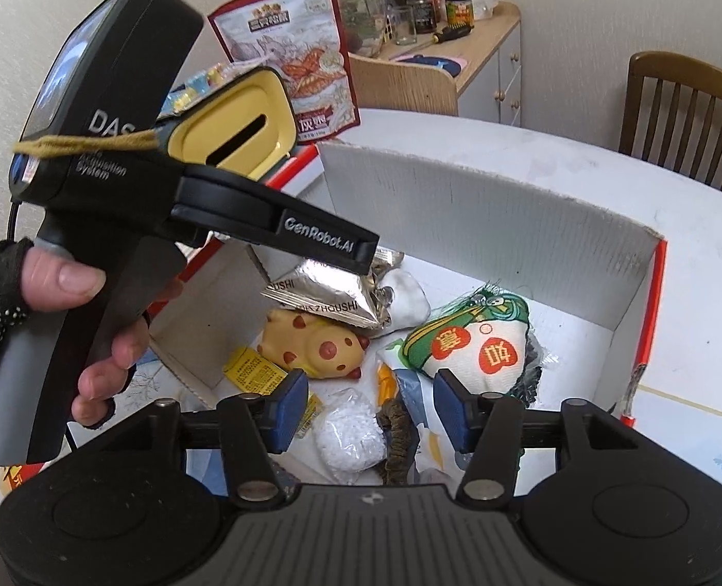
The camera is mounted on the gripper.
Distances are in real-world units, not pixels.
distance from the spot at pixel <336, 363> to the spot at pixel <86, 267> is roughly 17.3cm
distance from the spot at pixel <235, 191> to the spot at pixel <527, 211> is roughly 19.0cm
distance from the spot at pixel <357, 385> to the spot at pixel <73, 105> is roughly 24.5cm
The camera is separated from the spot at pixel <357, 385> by 27.5cm.
